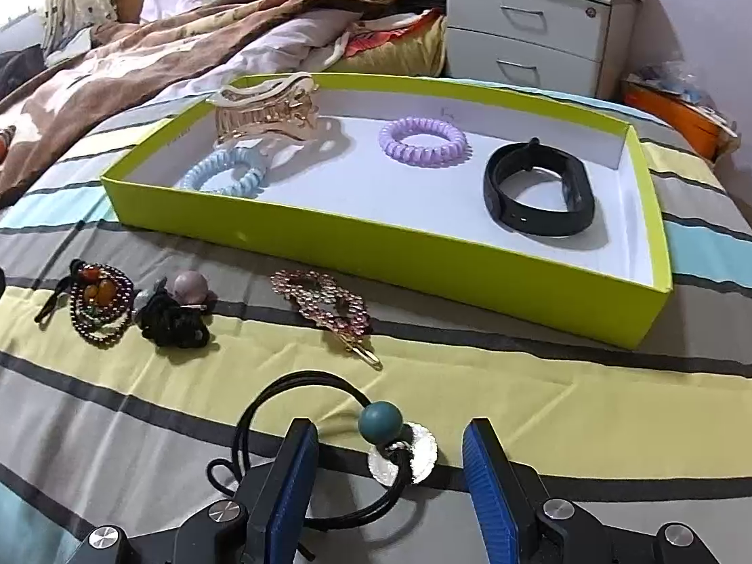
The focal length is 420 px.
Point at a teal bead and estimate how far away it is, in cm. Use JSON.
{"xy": [381, 420], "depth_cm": 11.7}
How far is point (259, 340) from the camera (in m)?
0.152
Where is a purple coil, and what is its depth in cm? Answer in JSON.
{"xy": [407, 126], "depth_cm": 24.1}
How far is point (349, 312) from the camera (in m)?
0.152
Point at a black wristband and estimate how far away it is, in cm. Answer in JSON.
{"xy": [509, 160], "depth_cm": 19.6}
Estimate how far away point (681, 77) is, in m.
0.761
